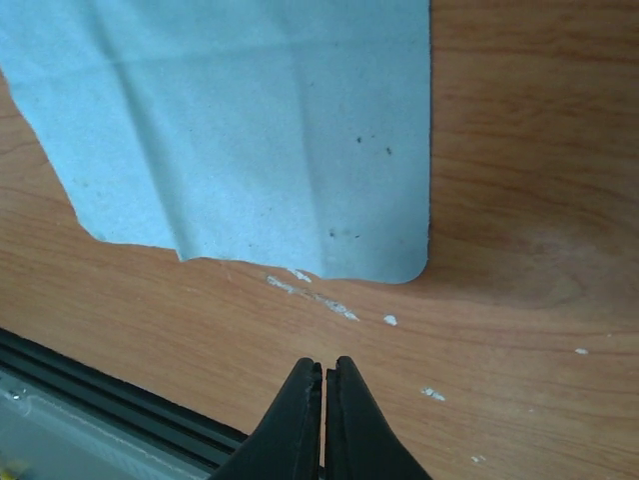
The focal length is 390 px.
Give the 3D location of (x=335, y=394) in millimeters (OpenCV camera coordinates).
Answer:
(3, 30, 74)

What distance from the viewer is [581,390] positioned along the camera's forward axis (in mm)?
102

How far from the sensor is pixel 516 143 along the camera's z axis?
0.077 m

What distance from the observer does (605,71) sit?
0.066 metres

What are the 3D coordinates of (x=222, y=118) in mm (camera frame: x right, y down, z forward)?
(-25, -31, 102)

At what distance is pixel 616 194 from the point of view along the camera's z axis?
7.5 centimetres

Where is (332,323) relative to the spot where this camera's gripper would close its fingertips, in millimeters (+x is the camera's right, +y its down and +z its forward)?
(3, -5, 32)

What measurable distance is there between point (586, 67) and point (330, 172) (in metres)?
0.055

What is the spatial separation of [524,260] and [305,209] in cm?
5.6

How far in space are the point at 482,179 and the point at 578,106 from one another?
0.021 metres

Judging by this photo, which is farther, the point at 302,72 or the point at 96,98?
the point at 96,98

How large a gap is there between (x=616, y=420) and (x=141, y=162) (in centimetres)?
15.5

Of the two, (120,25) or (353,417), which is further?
(120,25)

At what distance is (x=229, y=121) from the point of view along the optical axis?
102mm

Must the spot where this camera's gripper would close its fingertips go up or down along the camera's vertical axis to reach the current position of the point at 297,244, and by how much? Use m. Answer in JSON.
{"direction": "up", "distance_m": 0.031}

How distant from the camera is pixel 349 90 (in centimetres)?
8.5

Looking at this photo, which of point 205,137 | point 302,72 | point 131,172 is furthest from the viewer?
point 131,172

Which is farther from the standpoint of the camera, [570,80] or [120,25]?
[120,25]

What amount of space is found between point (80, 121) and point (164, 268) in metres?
0.058

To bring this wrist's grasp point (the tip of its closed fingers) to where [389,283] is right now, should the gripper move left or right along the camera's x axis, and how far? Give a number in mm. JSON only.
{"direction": "right", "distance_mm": 18}

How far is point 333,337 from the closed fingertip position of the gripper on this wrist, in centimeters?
3.6

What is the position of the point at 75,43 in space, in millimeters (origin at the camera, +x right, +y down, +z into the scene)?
(-69, -55, 109)

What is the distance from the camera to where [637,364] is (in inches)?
3.61

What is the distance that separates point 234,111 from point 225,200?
2.8 cm

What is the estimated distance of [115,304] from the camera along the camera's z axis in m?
0.183

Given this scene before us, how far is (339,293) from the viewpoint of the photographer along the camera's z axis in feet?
0.390

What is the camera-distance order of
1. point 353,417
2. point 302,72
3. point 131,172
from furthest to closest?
point 131,172, point 302,72, point 353,417
